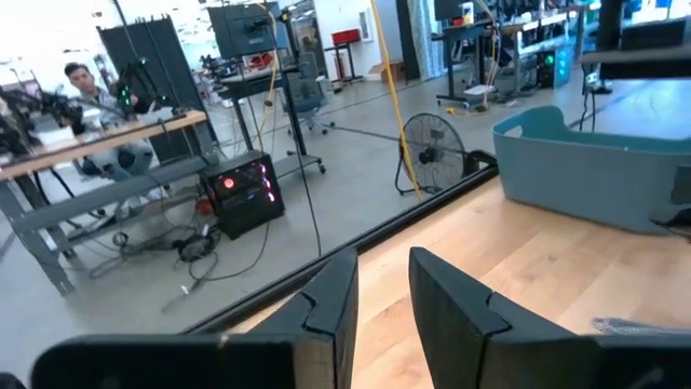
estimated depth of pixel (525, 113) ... 0.630 m.
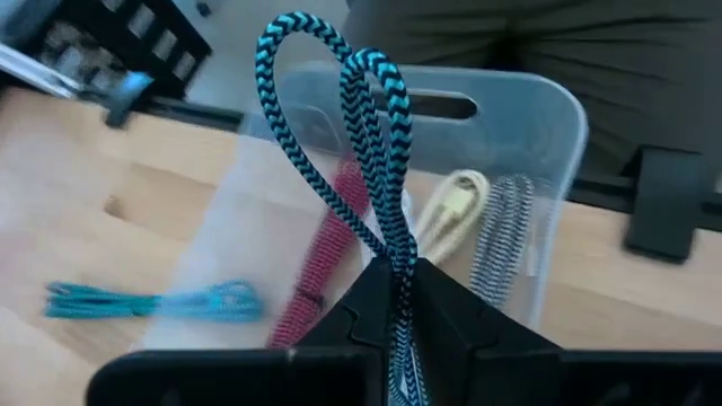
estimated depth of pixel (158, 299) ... 0.231 m.
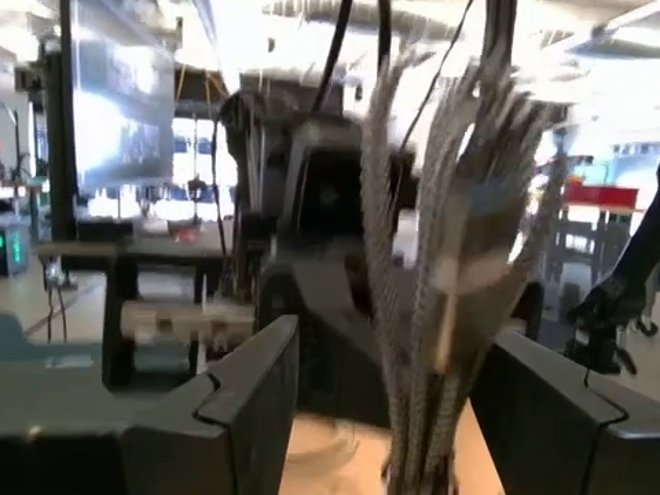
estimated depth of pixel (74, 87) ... 0.846 m.
